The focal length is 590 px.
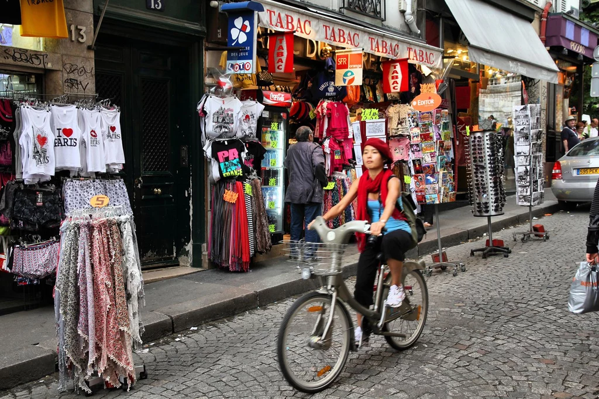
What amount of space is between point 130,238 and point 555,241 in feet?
26.2

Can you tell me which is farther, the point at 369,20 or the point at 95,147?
the point at 369,20

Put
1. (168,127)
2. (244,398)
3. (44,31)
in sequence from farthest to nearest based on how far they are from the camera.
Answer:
1. (168,127)
2. (44,31)
3. (244,398)

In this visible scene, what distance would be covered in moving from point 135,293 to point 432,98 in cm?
492

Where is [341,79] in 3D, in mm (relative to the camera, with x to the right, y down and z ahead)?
(669, -1913, 9391)

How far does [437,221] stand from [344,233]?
14.4ft

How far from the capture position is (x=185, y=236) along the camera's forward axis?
26.7 ft

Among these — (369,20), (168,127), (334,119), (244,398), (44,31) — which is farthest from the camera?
(369,20)

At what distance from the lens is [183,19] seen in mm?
7605

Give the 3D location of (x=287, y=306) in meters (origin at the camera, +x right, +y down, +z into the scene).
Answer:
(-0.14, 1.21, 6.68)

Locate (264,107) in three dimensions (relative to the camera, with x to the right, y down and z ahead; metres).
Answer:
(-0.51, -1.35, 8.59)

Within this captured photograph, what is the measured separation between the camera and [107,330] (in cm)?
423

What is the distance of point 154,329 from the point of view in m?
5.53

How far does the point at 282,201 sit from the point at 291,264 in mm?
1245

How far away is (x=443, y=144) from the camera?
27.1 ft

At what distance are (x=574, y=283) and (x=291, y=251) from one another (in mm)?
2124

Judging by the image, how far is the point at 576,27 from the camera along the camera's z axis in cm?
1919

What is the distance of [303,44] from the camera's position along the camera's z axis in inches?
375

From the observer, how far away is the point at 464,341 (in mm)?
5121

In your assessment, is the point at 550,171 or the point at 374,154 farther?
the point at 550,171

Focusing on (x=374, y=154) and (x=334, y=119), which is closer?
(x=374, y=154)

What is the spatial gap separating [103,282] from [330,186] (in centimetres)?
550

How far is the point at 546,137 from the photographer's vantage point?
1848cm
